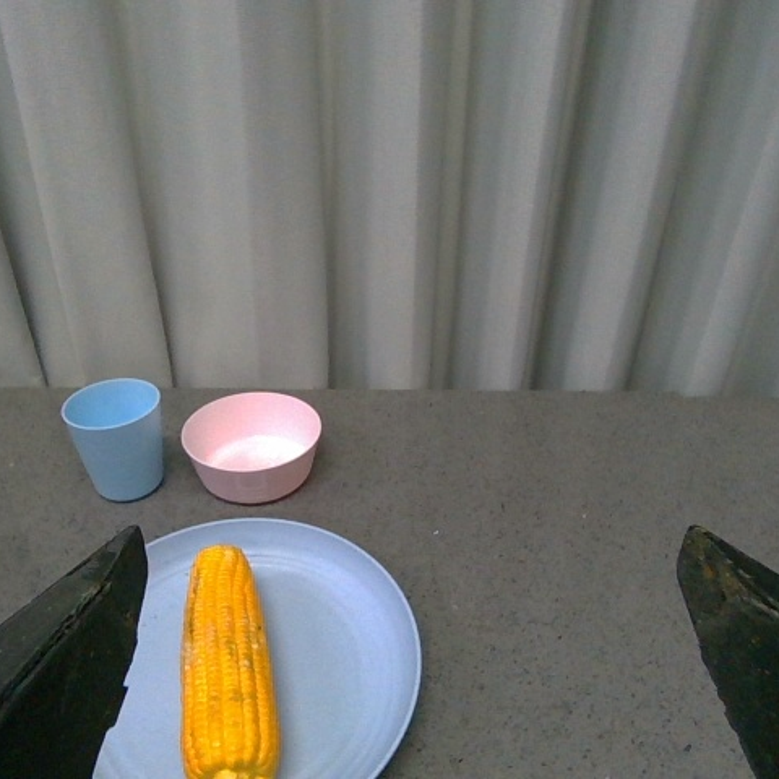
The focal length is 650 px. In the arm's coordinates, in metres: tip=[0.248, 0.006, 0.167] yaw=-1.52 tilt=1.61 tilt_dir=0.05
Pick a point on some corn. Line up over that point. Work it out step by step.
Corn: pixel (232, 731)
Spot straight below the gripper: below the picture
Offset right in the picture ≈ -0.071 m
Offset up in the picture ≈ 0.124 m
Picture right, in the arm's axes = (cos(yaw), sin(yaw)) = (cos(-1.52), sin(-1.52)) = (0.051, -0.999)
Picture up, in the arm's axes = (-sin(yaw), cos(yaw)) = (0.999, 0.051)
Move = offset right · picture right + offset up · picture up = -0.071 · (0.051, -0.999) + 0.124 · (0.999, 0.051) = (0.120, 0.077) m
Target = tip + move = (0.248, 0.006) + (0.120, 0.077) = (0.368, 0.083) m
Length of the move = √(0.120² + 0.077²) = 0.143 m
Lined up already (within 0.02 m)? 0.143 ≥ 0.02, so no
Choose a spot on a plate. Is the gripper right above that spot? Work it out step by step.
Plate: pixel (340, 617)
Spot straight below the gripper: below the picture
Offset right in the picture ≈ -0.021 m
Offset up in the picture ≈ 0.233 m
Picture right, in the arm's axes = (cos(yaw), sin(yaw)) = (cos(-1.52), sin(-1.52)) = (0.051, -0.999)
Picture up, in the arm's axes = (-sin(yaw), cos(yaw)) = (0.999, 0.051)
Move = offset right · picture right + offset up · picture up = -0.021 · (0.051, -0.999) + 0.233 · (0.999, 0.051) = (0.232, 0.033) m
Target = tip + move = (0.248, 0.006) + (0.232, 0.033) = (0.480, 0.039) m
Length of the move = √(0.232² + 0.033²) = 0.234 m
Lined up (within 0.02 m)? 0.234 ≥ 0.02, so no
